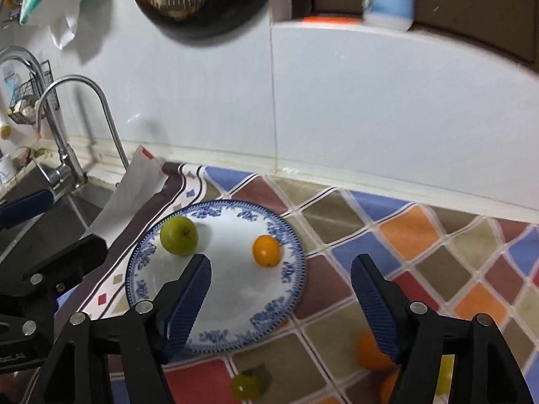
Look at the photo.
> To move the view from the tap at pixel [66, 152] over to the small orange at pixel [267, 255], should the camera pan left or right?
right
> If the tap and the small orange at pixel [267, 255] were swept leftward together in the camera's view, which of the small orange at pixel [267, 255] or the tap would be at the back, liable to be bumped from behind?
the small orange
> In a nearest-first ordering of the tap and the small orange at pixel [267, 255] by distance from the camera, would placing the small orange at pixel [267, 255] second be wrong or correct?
wrong
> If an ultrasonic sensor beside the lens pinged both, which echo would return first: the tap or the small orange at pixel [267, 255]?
the small orange
